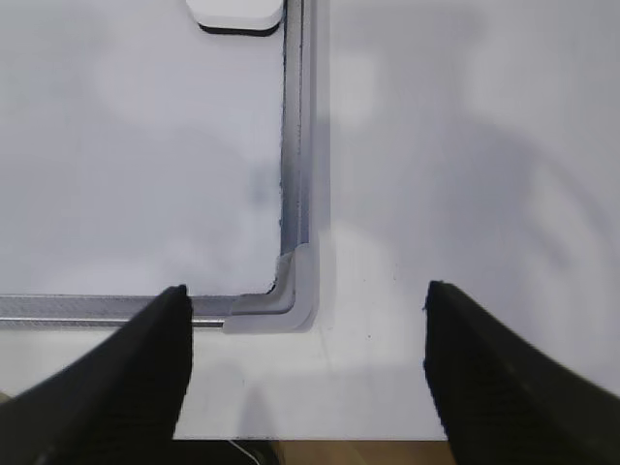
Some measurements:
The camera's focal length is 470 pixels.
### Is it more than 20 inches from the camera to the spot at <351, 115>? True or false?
False

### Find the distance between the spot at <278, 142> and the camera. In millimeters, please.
Around 296 millimeters

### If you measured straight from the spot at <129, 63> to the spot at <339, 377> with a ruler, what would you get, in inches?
Around 9.3 inches

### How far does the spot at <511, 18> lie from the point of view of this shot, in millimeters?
Around 337 millimeters

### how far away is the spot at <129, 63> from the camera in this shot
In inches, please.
Around 12.2 inches

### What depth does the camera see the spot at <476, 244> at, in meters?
Around 0.289 meters

